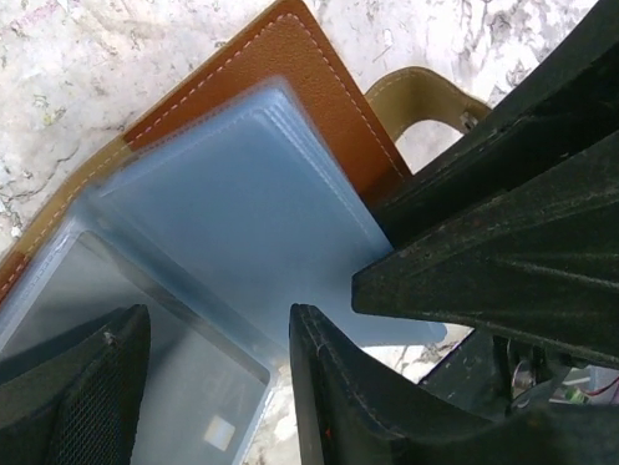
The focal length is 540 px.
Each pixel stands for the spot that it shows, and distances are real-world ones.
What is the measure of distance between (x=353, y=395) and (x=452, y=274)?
0.061 metres

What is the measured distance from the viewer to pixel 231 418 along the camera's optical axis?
17.3 cm

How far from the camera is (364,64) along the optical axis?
23.7 cm

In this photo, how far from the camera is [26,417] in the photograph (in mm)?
67

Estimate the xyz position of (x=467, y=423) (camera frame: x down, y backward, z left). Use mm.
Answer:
(25, -72, -20)

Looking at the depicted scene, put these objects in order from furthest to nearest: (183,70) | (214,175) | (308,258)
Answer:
(183,70) > (308,258) > (214,175)

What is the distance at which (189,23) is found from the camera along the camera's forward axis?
17.1 centimetres

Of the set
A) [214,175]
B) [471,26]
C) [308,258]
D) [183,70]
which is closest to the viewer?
[214,175]

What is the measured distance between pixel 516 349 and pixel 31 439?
330 millimetres

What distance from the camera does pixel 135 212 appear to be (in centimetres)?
13.5

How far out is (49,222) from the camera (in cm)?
13.7

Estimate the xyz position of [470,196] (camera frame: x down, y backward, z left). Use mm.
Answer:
(-9, -143, -40)

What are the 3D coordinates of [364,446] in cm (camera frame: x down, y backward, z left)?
(2.5, -6.3, -0.6)

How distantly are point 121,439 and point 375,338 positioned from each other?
8.9 cm

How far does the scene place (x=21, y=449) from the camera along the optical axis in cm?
5.7

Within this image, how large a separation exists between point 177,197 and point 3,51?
59 millimetres

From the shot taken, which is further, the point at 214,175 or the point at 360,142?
the point at 360,142

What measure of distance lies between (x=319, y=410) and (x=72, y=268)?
0.250ft

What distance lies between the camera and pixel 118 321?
0.122m

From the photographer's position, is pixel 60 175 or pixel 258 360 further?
pixel 258 360

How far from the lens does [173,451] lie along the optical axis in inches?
6.08

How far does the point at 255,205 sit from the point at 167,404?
0.067 meters

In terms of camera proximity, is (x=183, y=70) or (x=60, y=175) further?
(x=183, y=70)
